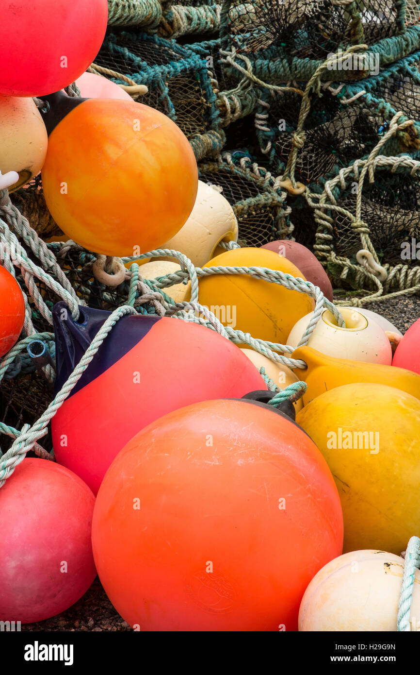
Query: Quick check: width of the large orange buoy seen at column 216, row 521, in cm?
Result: 35.1 centimetres
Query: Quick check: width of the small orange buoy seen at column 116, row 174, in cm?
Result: 26.0 centimetres
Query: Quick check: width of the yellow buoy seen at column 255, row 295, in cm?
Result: 22.7 centimetres
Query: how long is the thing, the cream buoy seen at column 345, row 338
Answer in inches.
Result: That's around 7.8 inches.
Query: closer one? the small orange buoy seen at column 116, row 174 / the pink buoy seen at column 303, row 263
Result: That's the small orange buoy.
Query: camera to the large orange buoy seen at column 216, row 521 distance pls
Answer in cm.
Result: 131.4 centimetres or so.
